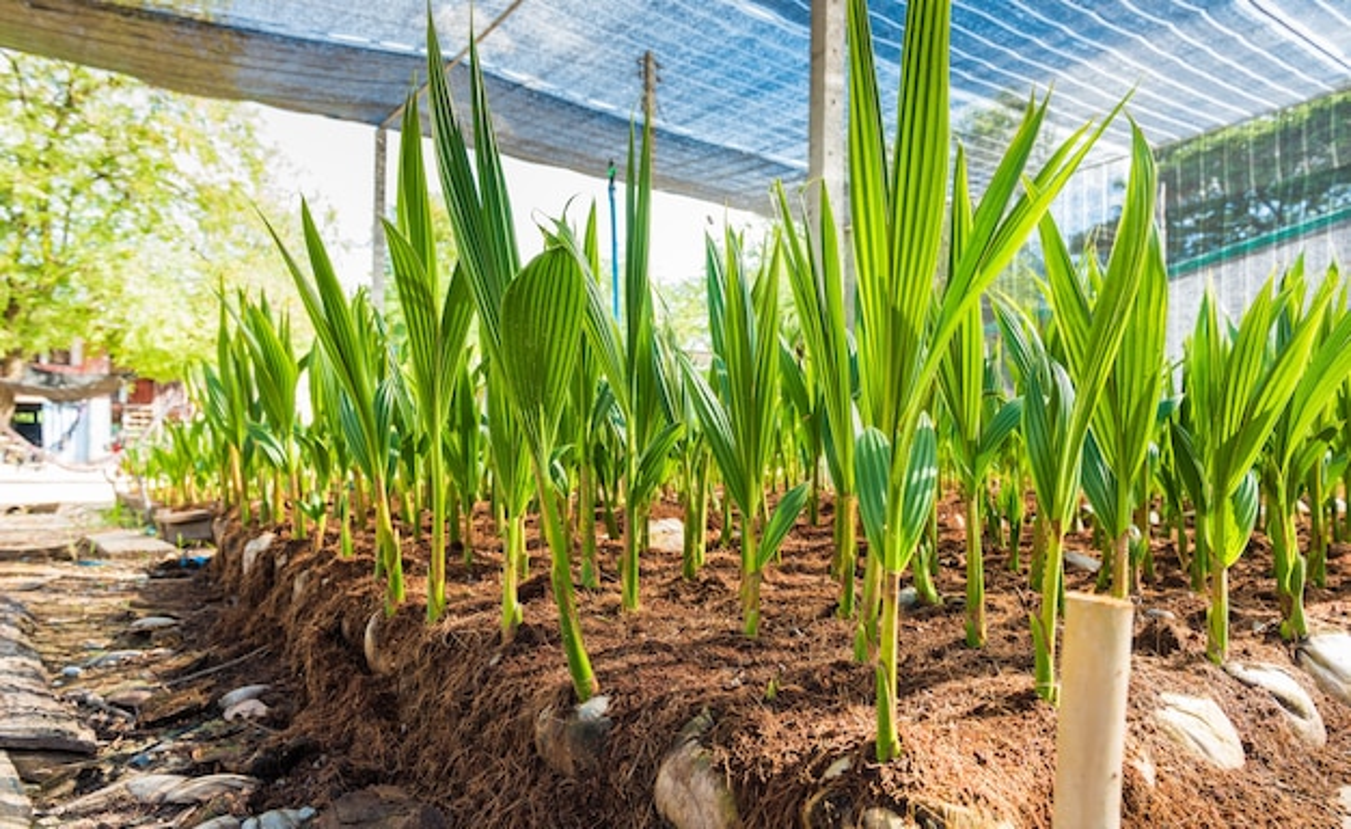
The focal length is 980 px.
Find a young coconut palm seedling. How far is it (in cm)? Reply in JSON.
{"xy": [531, 331], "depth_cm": 123.8}
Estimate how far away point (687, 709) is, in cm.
122.1
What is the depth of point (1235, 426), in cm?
133.7
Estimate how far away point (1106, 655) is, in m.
0.967
